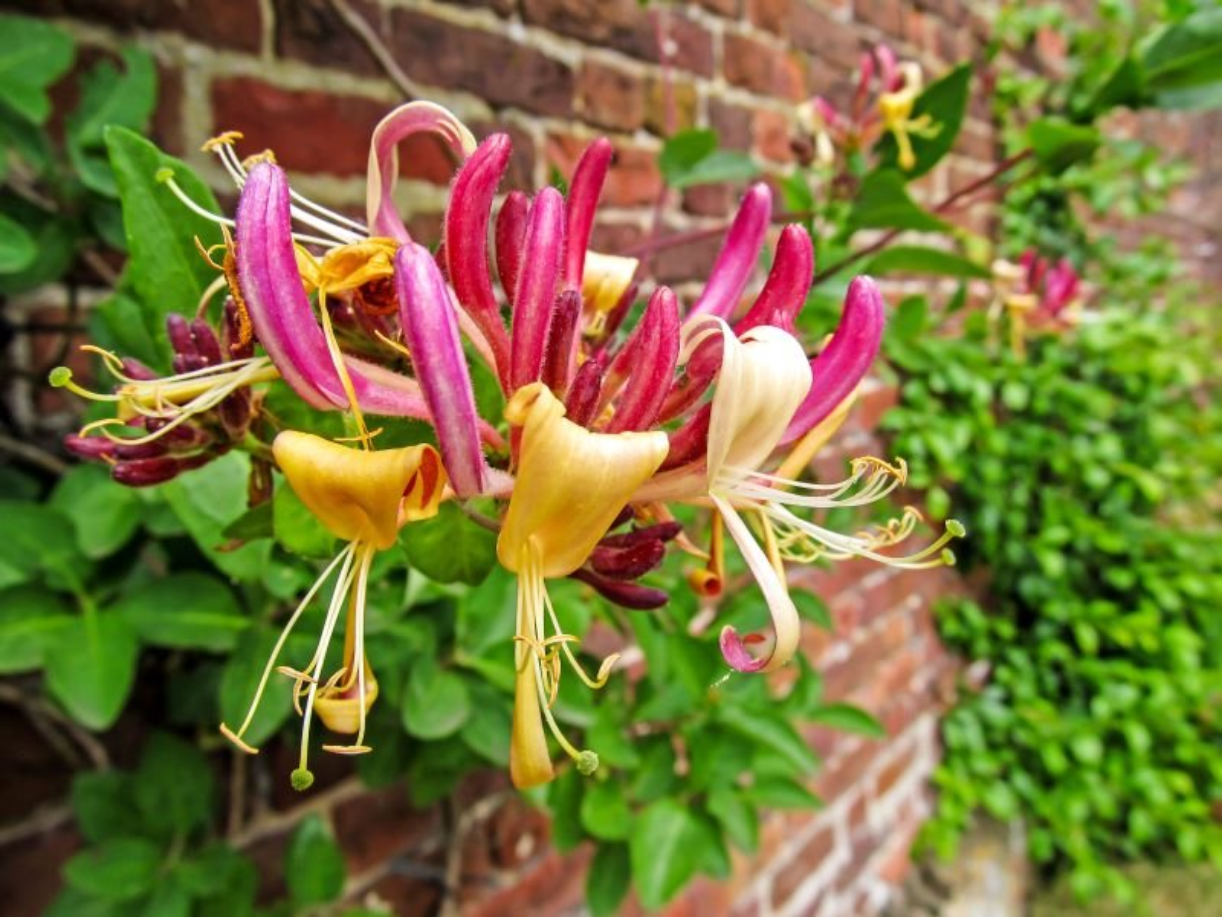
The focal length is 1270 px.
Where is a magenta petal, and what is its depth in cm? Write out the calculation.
Pixel: (295, 309)
Edges: (243, 187), (375, 413)
Size in pixels = sqrt((375 - 243)^2 + (413 - 187)^2) = 262 px
Real size: about 2.7 cm
Distance = focal length * real size / size in pixels = 1270 * 2.7 / 262 = 13.1 cm
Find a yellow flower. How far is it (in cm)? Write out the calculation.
Pixel: (555, 547)
Edges: (527, 786), (558, 401)
Size in pixels = sqrt((558 - 527)^2 + (786 - 401)^2) = 386 px
Real size: about 3.9 cm
Distance = focal length * real size / size in pixels = 1270 * 3.9 / 386 = 12.8 cm
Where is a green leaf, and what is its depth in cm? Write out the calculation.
Pixel: (161, 228)
Edges: (138, 135), (167, 352)
Size in pixels = sqrt((167 - 138)^2 + (352 - 135)^2) = 219 px
Real size: about 2.8 cm
Distance = focal length * real size / size in pixels = 1270 * 2.8 / 219 = 16.2 cm
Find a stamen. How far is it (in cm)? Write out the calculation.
Pixel: (280, 647)
Edges: (232, 742), (350, 544)
Size in pixels = sqrt((350 - 232)^2 + (742 - 544)^2) = 230 px
Real size: about 2.6 cm
Distance = focal length * real size / size in pixels = 1270 * 2.6 / 230 = 14.4 cm
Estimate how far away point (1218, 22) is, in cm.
23.3
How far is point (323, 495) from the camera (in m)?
0.130
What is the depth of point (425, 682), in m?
0.241
